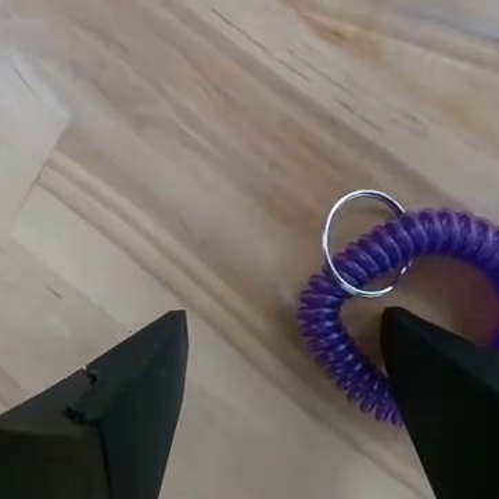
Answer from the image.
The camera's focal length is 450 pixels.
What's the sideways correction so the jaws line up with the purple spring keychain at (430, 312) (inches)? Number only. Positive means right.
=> +1.2
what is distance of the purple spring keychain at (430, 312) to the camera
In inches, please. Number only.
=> 4.0
